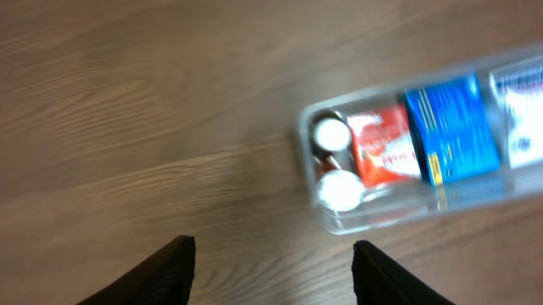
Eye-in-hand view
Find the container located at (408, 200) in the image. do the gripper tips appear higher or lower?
Lower

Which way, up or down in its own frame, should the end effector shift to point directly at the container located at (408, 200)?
Down

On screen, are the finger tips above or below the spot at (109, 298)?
Above

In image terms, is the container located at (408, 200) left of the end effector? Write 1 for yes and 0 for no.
0

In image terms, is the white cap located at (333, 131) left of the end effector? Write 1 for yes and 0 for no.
0

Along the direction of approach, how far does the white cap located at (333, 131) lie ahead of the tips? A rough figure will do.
Approx. 0.16 m

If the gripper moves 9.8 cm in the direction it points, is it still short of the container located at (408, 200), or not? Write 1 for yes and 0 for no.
1

